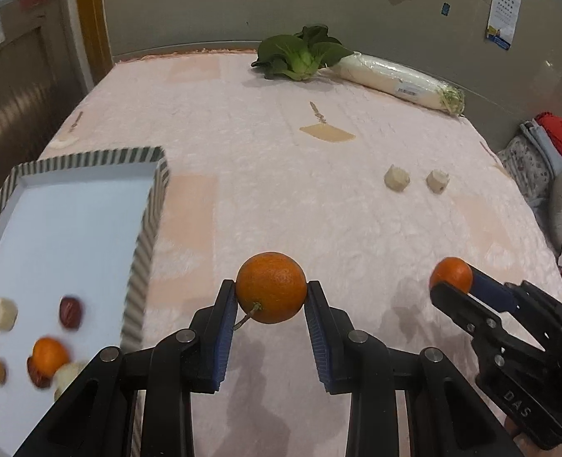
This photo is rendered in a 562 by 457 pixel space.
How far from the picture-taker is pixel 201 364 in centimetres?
6.9

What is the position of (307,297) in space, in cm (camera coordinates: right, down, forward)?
(1.2, 3.1, 11.4)

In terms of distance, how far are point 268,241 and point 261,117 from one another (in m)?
0.193

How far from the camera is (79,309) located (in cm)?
14.5

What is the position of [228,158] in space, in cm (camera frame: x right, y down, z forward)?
(-5.7, -7.6, 26.8)

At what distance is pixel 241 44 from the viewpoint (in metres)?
0.583

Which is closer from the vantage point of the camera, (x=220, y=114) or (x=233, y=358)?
(x=233, y=358)

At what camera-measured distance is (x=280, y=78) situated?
410 mm

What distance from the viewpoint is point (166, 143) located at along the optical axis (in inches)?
10.77

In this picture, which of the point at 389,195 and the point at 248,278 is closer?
the point at 248,278

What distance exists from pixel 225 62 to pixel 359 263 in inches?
18.34

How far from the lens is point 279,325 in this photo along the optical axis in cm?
17.8

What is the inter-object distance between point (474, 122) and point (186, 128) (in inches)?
47.46

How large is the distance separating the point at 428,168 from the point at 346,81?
258 mm

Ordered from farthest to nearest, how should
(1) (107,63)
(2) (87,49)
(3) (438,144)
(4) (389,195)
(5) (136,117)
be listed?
1. (1) (107,63)
2. (2) (87,49)
3. (3) (438,144)
4. (5) (136,117)
5. (4) (389,195)

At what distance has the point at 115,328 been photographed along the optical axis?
15.3 cm

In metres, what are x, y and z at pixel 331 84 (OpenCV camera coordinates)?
(0.099, -0.273, 0.427)

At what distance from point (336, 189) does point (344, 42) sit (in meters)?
0.634

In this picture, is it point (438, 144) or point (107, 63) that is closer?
point (438, 144)

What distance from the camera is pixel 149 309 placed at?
0.552ft

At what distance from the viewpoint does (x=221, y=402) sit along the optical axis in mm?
140

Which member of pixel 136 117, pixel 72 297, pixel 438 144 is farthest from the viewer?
pixel 438 144

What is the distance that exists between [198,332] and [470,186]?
0.406 m
